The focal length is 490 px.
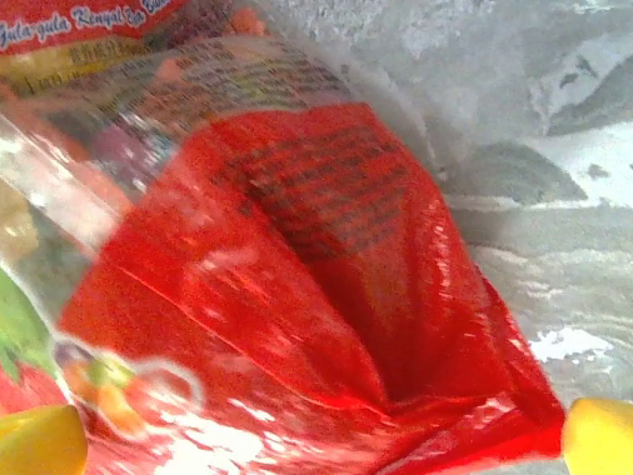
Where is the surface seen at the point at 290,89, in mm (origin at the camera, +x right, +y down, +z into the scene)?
(-5, -26, 87)

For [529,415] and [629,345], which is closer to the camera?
[529,415]

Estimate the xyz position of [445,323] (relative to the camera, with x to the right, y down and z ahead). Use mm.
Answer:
(23, 15, 85)

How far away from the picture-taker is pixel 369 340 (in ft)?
0.252

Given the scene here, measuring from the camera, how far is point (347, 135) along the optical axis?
0.087 meters

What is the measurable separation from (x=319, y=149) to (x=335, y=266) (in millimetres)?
20

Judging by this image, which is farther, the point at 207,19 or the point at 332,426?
the point at 207,19

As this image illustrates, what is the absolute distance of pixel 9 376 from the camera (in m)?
0.095

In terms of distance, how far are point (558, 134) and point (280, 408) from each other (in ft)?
0.261

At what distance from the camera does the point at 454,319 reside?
8.5cm

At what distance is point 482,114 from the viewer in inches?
4.26

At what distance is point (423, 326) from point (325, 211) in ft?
0.086

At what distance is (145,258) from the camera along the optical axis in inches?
2.72

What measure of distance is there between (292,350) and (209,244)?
1.9 centimetres

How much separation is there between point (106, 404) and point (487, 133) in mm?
94

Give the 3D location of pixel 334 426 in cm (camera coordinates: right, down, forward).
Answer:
(0.3, 2.9, 7.4)

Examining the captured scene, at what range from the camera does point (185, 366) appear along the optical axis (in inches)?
2.89

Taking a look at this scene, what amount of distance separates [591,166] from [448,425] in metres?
0.062

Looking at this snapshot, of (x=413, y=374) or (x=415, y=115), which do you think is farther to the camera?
(x=415, y=115)

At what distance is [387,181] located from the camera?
87mm

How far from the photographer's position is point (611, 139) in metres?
0.098
